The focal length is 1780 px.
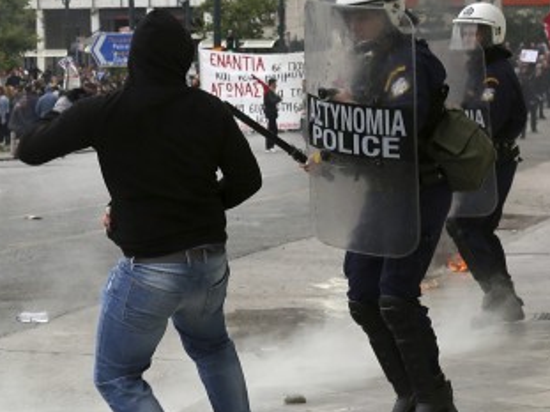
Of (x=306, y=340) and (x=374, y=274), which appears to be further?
(x=306, y=340)

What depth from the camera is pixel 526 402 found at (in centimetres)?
808

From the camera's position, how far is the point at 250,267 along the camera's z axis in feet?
47.9

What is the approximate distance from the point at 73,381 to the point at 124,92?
383 cm

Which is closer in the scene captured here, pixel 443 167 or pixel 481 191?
pixel 443 167

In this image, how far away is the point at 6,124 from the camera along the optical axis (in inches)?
1736

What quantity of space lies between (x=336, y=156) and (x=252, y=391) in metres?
2.21

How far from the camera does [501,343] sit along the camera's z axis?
392 inches

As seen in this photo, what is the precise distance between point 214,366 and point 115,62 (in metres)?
32.4

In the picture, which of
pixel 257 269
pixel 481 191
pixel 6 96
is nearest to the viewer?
pixel 481 191

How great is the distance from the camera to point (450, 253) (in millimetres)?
14727

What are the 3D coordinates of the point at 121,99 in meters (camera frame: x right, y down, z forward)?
(-0.50, -0.35, 5.79)

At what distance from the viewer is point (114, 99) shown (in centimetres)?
579

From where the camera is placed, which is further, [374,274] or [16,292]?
[16,292]

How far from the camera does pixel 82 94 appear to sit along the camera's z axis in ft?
19.9

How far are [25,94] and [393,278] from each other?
3692cm

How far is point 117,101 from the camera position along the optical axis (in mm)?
5783

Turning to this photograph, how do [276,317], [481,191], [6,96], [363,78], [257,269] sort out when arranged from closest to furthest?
[363,78] < [481,191] < [276,317] < [257,269] < [6,96]

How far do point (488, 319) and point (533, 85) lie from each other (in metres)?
41.8

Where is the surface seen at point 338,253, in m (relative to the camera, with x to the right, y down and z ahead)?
(0.56, 0.42, 15.58)

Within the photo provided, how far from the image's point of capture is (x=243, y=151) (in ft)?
19.5

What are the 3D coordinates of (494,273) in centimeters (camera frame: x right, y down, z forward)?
(135, 41, 1102)

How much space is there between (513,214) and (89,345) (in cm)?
1069
